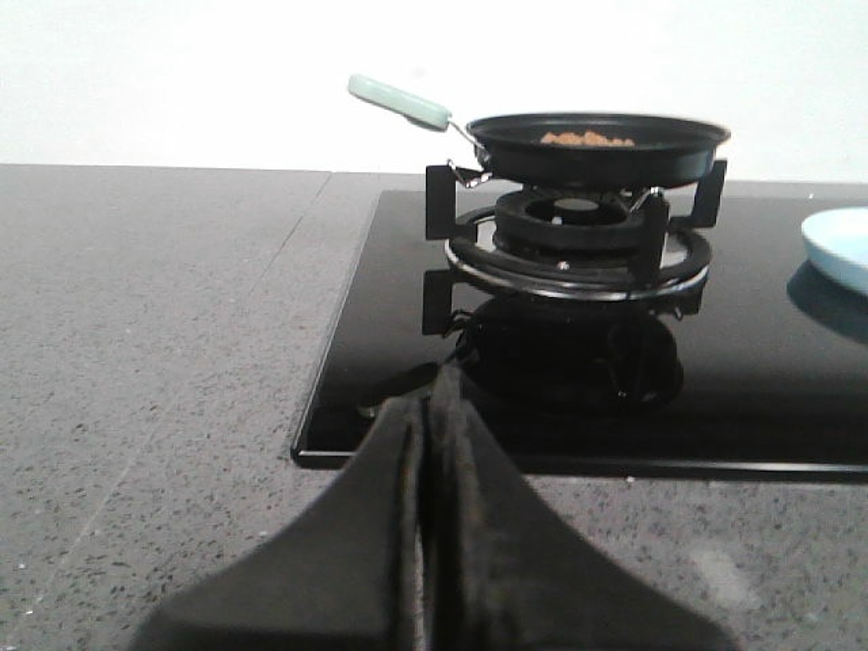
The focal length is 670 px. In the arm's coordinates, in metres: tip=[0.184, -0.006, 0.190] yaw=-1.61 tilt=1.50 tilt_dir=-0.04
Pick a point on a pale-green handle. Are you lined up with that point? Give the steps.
Pale-green handle: pixel (426, 114)
Spot straight below the gripper: below the picture
Offset right in the picture ~ -0.001 m
Offset up in the picture ~ 0.310 m
Picture right, in the arm's axes = (cos(yaw), sin(yaw)) = (cos(-1.61), sin(-1.61)) = (-0.039, -0.999)
Picture up, in the arm's axes = (-sin(yaw), cos(yaw)) = (0.999, -0.039)
Move = offset right * picture right + offset up * picture up = -0.001 * (-0.039, -0.999) + 0.310 * (0.999, -0.039) = (0.310, -0.011) m
Goal = tip + move = (0.184, -0.006) + (0.310, -0.011) = (0.494, -0.017) m
Distance to move = sqrt(0.310**2 + (-0.011)**2) = 0.310 m
Lined up (within 0.02 m)? 0.310 >= 0.02, so no
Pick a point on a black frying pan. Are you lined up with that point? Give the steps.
Black frying pan: pixel (670, 155)
Spot straight below the gripper: below the picture
Offset right in the picture ~ 0.130 m
Offset up in the picture ~ 0.264 m
Picture right, in the arm's axes = (cos(yaw), sin(yaw)) = (cos(-1.61), sin(-1.61)) = (-0.039, -0.999)
Picture up, in the arm's axes = (-sin(yaw), cos(yaw)) = (0.999, -0.039)
Move = offset right * picture right + offset up * picture up = 0.130 * (-0.039, -0.999) + 0.264 * (0.999, -0.039) = (0.259, -0.140) m
Goal = tip + move = (0.184, -0.006) + (0.259, -0.140) = (0.443, -0.146) m
Distance to move = sqrt(0.259**2 + (-0.140)**2) = 0.294 m
Lined up (within 0.02 m)? 0.294 >= 0.02, so no
